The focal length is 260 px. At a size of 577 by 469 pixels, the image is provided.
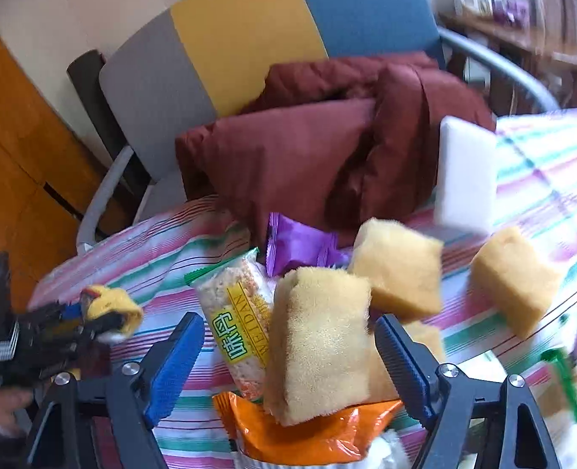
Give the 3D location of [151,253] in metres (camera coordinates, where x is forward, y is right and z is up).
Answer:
(0.320, -0.188, -0.025)

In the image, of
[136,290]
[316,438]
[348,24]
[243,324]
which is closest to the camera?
[316,438]

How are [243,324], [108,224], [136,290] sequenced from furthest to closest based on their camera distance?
[108,224] → [136,290] → [243,324]

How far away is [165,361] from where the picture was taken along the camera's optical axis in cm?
7.4

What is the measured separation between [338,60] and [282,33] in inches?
7.60

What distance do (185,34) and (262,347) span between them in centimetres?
77.7

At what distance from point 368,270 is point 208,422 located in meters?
0.18

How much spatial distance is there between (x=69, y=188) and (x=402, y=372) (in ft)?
4.21

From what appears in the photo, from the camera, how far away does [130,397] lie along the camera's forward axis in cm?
5.4

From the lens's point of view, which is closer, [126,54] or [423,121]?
[423,121]

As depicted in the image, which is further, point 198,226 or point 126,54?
point 126,54

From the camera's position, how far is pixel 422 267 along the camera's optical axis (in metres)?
0.16

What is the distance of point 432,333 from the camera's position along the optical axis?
0.12 m

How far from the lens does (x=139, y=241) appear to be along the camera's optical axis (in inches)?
13.75

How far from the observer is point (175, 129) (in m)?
0.72

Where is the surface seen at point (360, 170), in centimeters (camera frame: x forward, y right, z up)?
(21.4, 6.2, 5.5)

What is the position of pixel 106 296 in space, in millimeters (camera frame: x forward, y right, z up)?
(224, -197, -66)

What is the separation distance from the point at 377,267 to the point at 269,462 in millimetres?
132

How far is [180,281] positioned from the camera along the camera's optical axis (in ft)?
0.88

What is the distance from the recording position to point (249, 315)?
0.16 metres

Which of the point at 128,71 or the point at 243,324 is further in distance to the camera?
the point at 128,71

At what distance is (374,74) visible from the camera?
396 mm

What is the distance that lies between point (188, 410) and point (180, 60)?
79.1 centimetres
